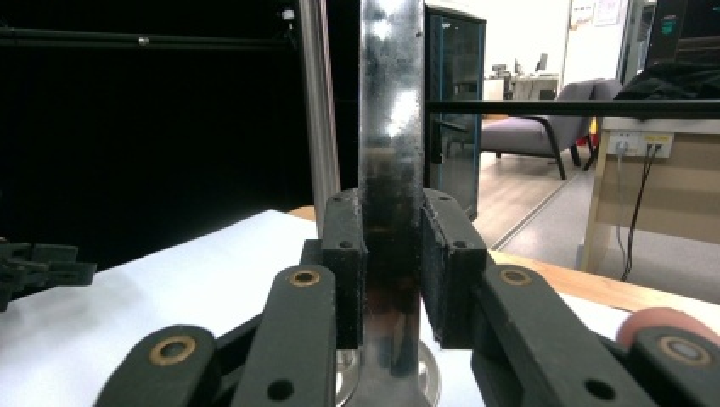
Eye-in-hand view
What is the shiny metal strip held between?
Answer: The black gripper's two fingers
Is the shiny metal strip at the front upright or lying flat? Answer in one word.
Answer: Upright
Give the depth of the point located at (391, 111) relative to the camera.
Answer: The picture puts the point located at (391, 111) at a depth of 9.1 centimetres.
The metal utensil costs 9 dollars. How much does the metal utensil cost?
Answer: The metal utensil costs 9 dollars.
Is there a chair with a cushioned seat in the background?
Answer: Yes, there is.
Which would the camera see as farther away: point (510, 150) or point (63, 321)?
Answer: Between point (510, 150) and point (63, 321), the object deeper in the scene is point (510, 150).
